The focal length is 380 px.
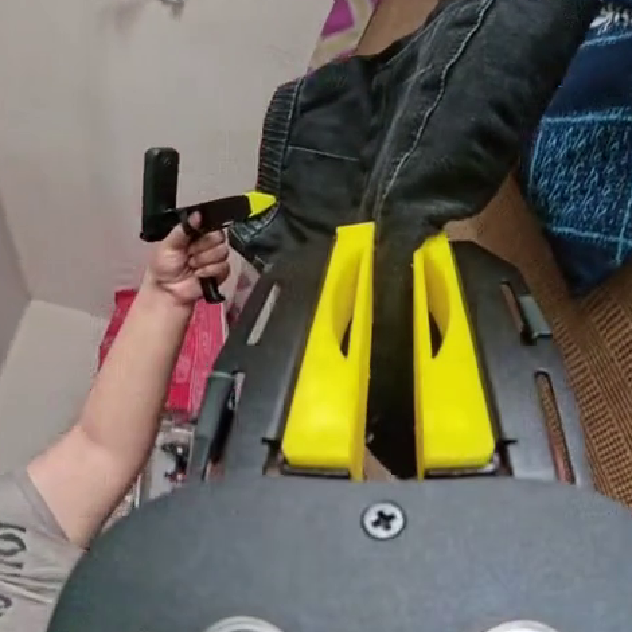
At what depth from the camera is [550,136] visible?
301 millimetres

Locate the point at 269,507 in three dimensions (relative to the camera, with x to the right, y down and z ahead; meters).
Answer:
(-0.008, 0.031, 0.058)

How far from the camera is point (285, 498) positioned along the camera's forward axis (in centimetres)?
5.9

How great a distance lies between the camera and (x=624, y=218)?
0.25 metres

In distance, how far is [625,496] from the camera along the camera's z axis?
0.909 feet

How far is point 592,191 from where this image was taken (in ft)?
0.90

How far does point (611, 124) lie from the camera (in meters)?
0.24

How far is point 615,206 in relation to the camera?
0.844ft

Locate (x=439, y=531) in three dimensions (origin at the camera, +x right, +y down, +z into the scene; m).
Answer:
(0.016, 0.033, 0.051)

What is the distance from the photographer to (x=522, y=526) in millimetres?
48

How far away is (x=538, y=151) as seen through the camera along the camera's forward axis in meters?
0.32

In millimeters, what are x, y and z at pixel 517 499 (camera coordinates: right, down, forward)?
(29, 30, 51)
